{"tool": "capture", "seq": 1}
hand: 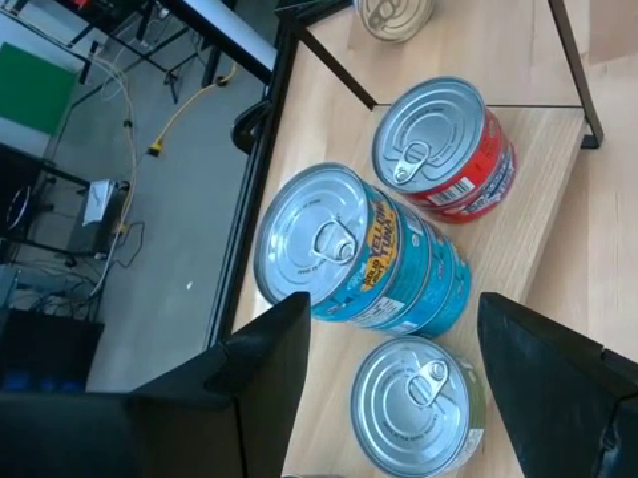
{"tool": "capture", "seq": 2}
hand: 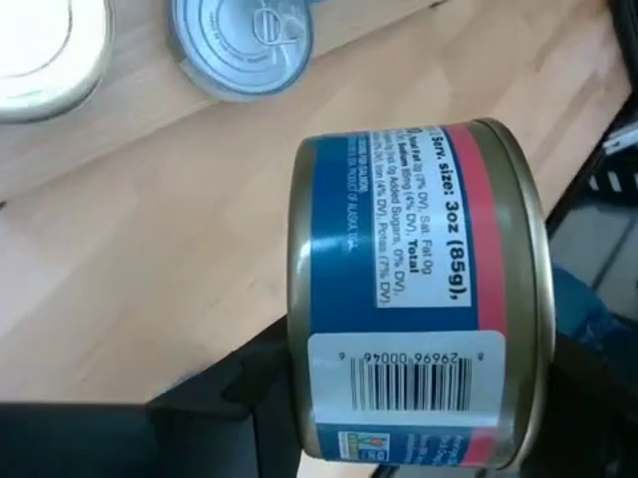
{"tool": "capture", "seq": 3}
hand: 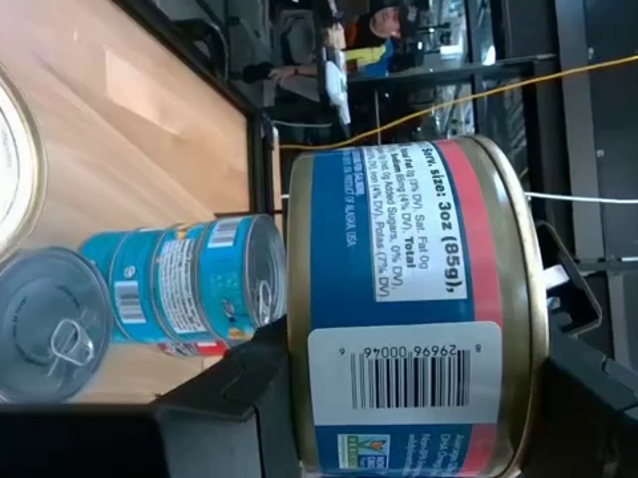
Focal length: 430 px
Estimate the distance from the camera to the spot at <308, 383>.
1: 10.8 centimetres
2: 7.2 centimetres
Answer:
2
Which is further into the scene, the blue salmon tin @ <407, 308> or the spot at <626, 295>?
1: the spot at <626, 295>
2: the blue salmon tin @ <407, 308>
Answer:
1
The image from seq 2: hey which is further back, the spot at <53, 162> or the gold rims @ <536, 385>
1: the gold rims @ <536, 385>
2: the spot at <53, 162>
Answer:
2
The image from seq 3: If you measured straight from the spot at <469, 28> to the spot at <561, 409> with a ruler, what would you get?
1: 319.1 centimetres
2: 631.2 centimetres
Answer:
1
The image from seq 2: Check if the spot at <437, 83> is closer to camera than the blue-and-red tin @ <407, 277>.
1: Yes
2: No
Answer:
2
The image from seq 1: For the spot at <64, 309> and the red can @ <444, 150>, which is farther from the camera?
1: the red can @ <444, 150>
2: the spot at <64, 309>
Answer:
2
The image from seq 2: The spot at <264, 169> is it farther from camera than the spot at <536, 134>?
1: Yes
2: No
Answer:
2
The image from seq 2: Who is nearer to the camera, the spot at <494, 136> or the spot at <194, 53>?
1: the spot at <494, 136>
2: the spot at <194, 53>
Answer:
1
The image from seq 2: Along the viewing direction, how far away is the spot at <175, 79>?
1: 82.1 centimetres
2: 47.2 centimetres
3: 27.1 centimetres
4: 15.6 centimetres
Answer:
3
